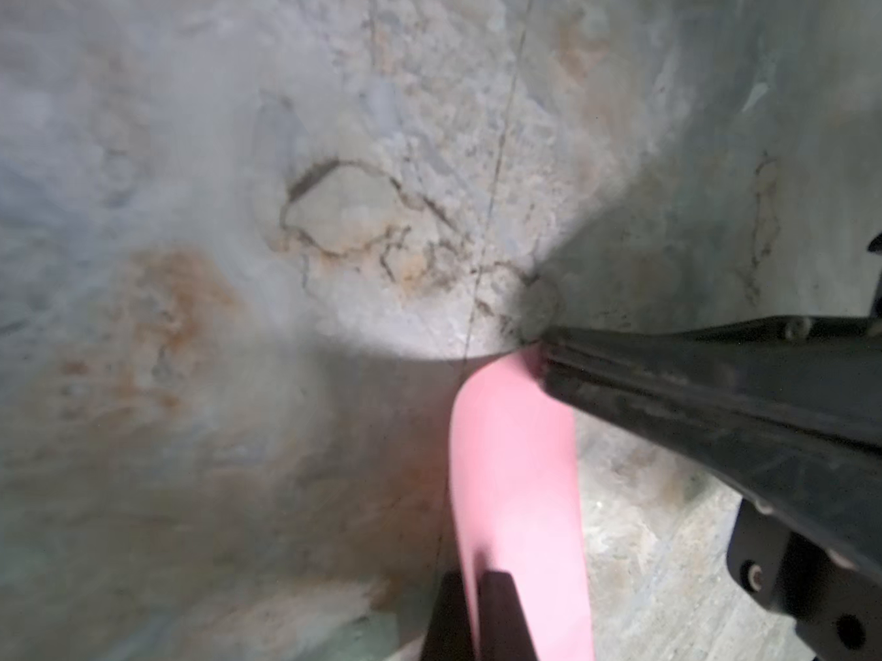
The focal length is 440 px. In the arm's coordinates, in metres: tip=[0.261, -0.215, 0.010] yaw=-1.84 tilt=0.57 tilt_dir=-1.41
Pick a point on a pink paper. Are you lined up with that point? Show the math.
Pink paper: at (515, 476)
Where the gripper would land: (466, 579)
Offset right in the picture ≈ 0.012 m
Offset up in the picture ≈ 0.022 m
Picture right, in the arm's axes = (cos(yaw), sin(yaw)) = (cos(-1.84), sin(-1.84)) = (-0.266, -0.964)
Picture up, in the arm's axes = (-sin(yaw), cos(yaw)) = (0.964, -0.266)
Move = offset right × picture right + offset up × picture up = 0.012 × (-0.266, -0.964) + 0.022 × (0.964, -0.266) = (0.018, -0.017) m
Goal = tip + move = (0.261, -0.215) + (0.018, -0.017) = (0.279, -0.232) m
Length of the move = √(0.018² + (-0.017)²) = 0.025 m
Lined up (within 0.02 m)? 0.025 ≥ 0.02, so no
